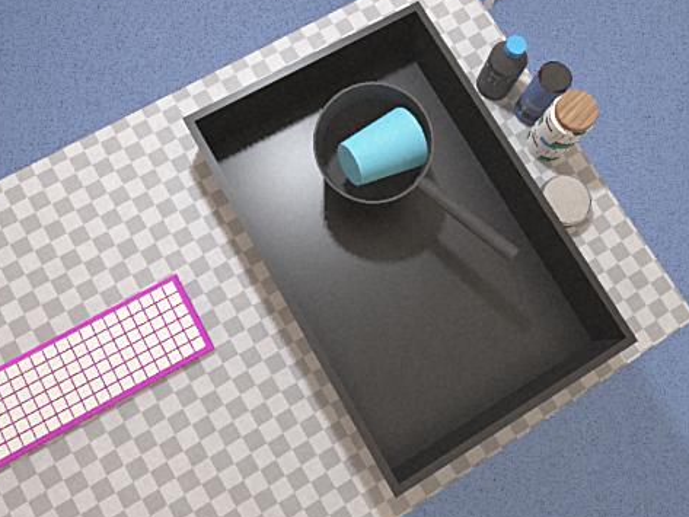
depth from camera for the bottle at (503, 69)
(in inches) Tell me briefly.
It's 37.7 inches away.

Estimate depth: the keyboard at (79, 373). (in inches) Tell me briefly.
Estimated at 37.5 inches.

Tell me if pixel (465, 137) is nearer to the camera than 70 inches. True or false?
True.

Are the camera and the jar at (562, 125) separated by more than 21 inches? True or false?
True.

